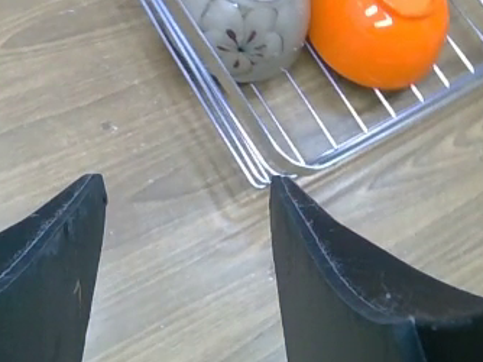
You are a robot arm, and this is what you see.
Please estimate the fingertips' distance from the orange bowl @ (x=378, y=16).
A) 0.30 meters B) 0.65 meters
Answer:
A
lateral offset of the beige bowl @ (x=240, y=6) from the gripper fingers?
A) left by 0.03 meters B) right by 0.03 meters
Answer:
B
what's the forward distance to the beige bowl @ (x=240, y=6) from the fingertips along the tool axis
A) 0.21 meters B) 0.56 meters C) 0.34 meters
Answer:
A
